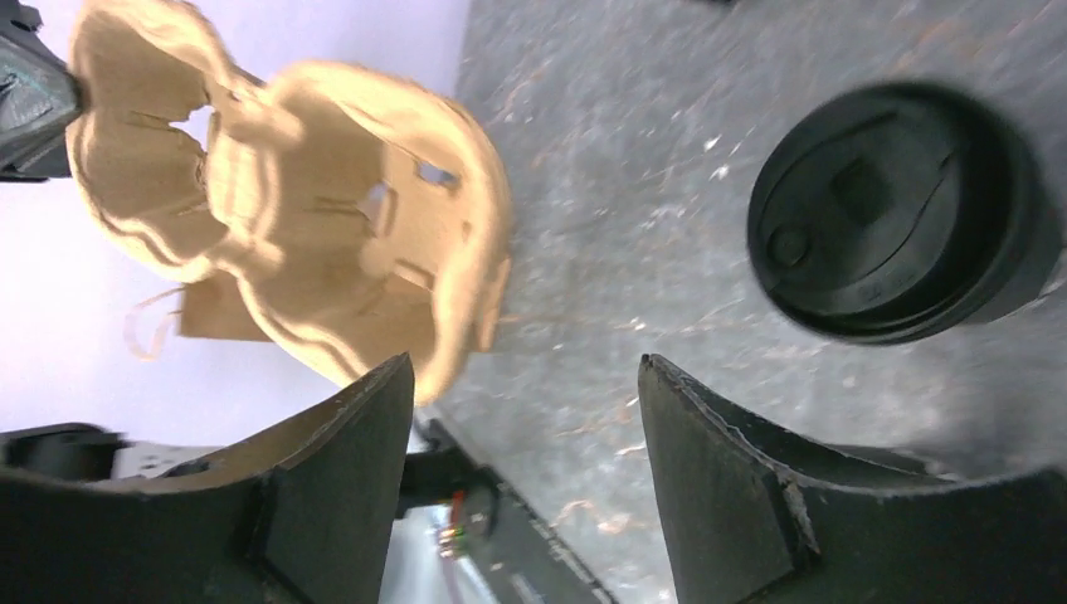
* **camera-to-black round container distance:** 16.6 cm
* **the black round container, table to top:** 12.3 cm
